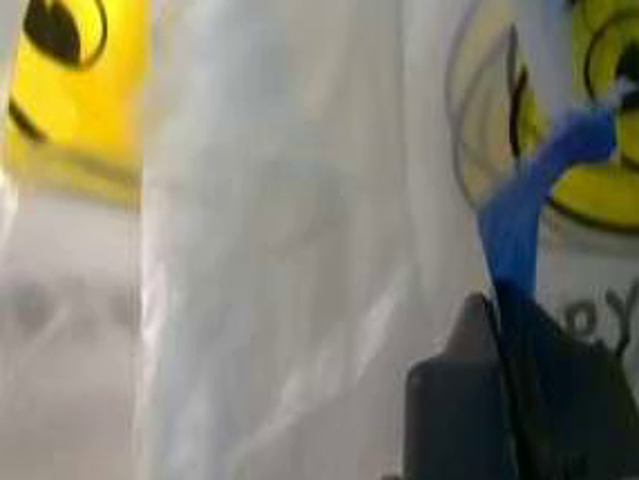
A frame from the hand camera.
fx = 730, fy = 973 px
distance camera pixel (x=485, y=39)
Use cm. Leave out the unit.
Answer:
19.1
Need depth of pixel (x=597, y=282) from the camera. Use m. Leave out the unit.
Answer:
0.197
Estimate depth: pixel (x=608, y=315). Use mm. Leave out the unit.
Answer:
198
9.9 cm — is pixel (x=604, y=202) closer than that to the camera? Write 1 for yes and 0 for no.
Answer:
0
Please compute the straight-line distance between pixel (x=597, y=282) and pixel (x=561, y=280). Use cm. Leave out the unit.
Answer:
1.1
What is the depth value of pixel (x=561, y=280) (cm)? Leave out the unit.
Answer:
20.4
